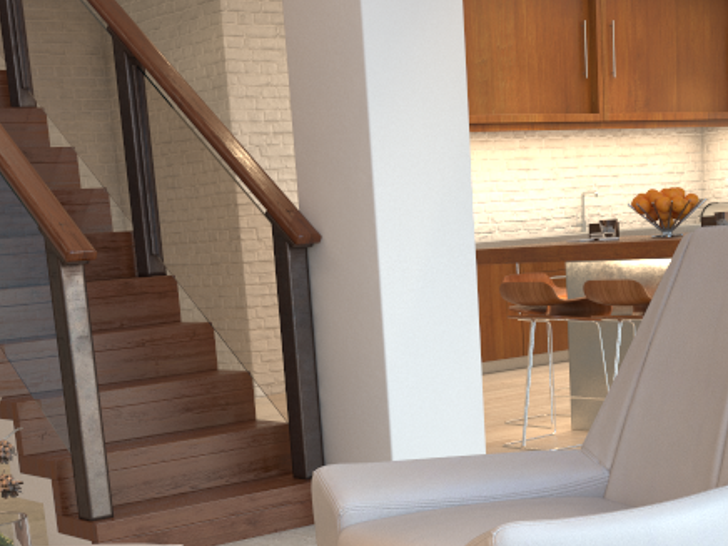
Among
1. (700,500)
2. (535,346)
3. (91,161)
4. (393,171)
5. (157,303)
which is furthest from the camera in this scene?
(535,346)

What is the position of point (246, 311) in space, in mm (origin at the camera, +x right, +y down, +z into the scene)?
(-450, 150, 5695)

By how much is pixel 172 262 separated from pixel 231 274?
1.42 feet

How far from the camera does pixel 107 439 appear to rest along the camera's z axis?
5.40 m

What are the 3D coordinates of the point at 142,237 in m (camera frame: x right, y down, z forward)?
(-0.91, -0.13, 6.19)

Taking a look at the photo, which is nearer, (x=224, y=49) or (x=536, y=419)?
(x=536, y=419)

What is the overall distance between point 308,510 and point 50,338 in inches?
43.7

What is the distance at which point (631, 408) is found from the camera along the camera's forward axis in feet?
10.8

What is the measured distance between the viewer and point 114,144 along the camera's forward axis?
20.9 feet

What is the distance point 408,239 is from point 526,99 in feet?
19.5

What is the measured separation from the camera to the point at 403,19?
17.1 feet

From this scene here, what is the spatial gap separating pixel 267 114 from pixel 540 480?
22.8 feet

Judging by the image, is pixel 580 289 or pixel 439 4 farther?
pixel 580 289

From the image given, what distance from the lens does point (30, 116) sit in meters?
6.91

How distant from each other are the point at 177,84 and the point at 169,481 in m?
1.59

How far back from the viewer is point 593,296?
6.50m

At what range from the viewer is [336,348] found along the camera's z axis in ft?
17.6

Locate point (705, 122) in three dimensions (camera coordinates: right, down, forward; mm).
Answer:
(2709, -1151, 12085)

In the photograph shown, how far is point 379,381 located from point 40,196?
4.22ft

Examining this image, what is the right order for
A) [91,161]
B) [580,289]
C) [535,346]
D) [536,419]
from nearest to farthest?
[91,161], [580,289], [536,419], [535,346]

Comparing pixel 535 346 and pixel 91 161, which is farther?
pixel 535 346

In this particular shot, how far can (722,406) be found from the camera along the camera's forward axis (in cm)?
299

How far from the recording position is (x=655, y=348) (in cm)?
329
